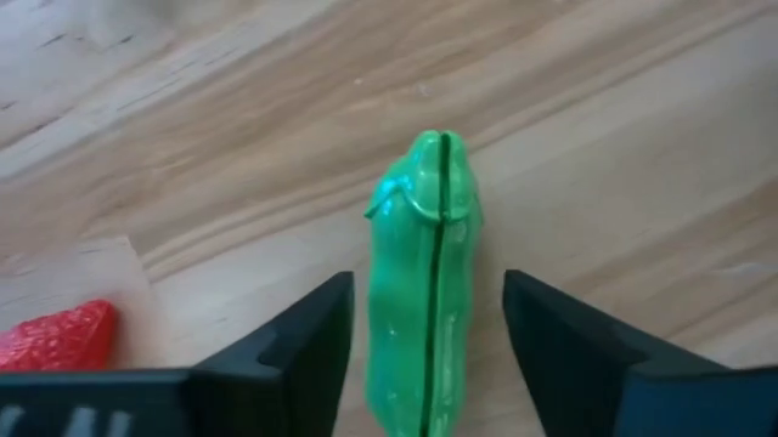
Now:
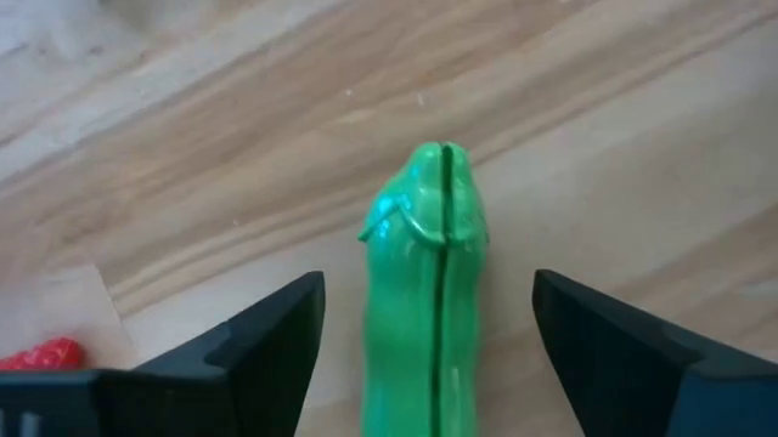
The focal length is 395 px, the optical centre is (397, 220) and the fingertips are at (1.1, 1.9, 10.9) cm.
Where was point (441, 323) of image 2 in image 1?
[436, 292]
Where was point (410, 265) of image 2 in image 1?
[410, 240]
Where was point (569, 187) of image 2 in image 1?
[562, 172]
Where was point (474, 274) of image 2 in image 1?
[467, 249]
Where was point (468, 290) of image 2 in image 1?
[460, 264]
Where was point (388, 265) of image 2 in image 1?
[390, 239]
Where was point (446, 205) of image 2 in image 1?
[443, 187]
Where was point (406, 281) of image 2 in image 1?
[406, 254]
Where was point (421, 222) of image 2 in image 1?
[420, 202]
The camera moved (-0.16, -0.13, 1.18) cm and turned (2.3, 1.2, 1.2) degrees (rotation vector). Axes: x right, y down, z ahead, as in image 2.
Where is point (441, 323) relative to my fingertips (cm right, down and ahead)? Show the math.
Same point in image 1: (436, 292)
Lens distortion: small
Without the rotation = (436, 292) rotated by (-2.3, -1.2, -1.2) degrees = (430, 308)
Parallax in y = 308 - 323 = -15 px
Pixels from centre = 308 - 220 = 88 px
Depth = (focal length * move down - pixels from centre * move ahead) / parallax = (395 * (-0.13) - 88 * 1.18) / (-15) = (-51.35 - 103.84) / (-15) = -155.19 / (-15) = 10.3 cm
Right of the camera = (x - centre x) * depth / focal length = (441 - 397) * 10.3 / 395 = 1.1 cm
Down from the camera = (y - centre y) * depth / focal length = (323 - 220) * 10.3 / 395 = 2.7 cm
From the fingertips = (right, down, depth) - fingertips = (1.1, 2.7, 10.3) - (1.1, 1.9, 10.9) = (0.0, 0.8, -0.6) cm
Between the fingers? yes
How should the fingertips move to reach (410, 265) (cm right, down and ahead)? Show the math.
Same point in image 1: (410, 240)
Lens distortion: small
Without the rotation = (410, 240) rotated by (-2.3, -1.2, -1.2) degrees = (402, 256)
Parallax in y = 256 - 265 = -9 px, too small to triangulate
Depth ~ 9.2 cm
Right of the camera = (x - centre x) * depth / focal length = (410 - 397) * 9.2 / 395 = 0.3 cm
Down from the camera = (y - centre y) * depth / focal length = (265 - 220) * 9.2 / 395 = 1.0 cm
From the fingertips = (right, down, depth) - fingertips = (0.3, 1.0, 9.2) - (1.1, 1.9, 10.9) = (-0.8, -0.9, -1.7) cm
Between the fingers? maybe
